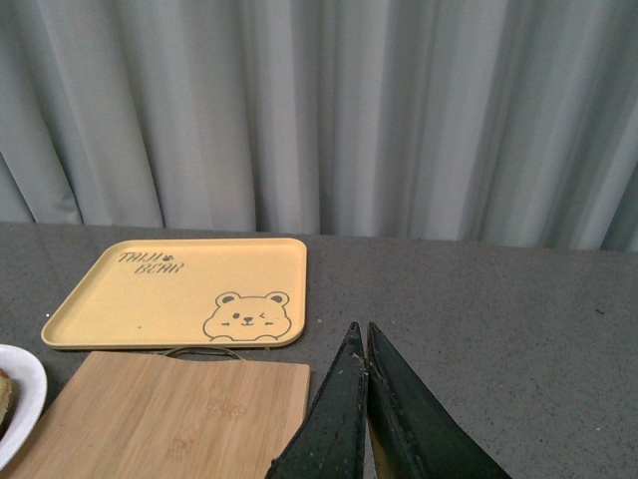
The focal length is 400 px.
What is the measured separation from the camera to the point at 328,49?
571 mm

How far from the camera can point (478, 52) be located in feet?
1.709

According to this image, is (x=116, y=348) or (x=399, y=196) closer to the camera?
(x=116, y=348)

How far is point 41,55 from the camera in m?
0.571

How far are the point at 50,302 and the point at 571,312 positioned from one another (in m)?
0.690

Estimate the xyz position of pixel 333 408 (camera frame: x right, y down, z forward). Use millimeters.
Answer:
(2, 29, 70)

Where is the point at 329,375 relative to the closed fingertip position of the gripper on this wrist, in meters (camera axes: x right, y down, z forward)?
(-0.006, 0.004, -0.022)

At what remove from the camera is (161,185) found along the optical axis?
677 millimetres

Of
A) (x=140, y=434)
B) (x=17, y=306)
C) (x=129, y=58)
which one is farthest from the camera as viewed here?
(x=129, y=58)

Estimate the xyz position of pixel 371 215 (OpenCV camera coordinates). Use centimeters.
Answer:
(8.7, -4.9, 66.7)

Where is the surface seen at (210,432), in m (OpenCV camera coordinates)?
(-0.095, 0.165, 0.346)

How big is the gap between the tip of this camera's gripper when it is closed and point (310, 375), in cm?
34.3

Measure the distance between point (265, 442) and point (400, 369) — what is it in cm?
29.6

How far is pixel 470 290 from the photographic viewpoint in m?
0.549

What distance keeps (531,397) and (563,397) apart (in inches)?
1.28

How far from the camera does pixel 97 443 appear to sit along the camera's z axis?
344 mm

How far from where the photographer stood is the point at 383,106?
1.888 ft

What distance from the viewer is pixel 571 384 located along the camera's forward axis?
412mm

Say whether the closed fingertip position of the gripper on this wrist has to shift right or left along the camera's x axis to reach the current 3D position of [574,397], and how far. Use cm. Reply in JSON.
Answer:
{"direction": "right", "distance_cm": 25.1}

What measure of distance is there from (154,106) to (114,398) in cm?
42.3

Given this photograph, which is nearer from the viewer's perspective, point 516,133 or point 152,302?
point 152,302

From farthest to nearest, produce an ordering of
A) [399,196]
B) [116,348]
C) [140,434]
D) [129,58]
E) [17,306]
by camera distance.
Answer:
[399,196]
[129,58]
[17,306]
[116,348]
[140,434]

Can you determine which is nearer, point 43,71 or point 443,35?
point 443,35

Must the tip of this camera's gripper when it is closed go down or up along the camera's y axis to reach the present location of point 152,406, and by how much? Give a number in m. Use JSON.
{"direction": "down", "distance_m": 0.132}

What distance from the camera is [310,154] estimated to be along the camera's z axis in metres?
0.628

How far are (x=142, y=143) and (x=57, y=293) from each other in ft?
0.843

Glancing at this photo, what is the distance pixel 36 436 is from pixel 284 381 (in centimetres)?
22.4
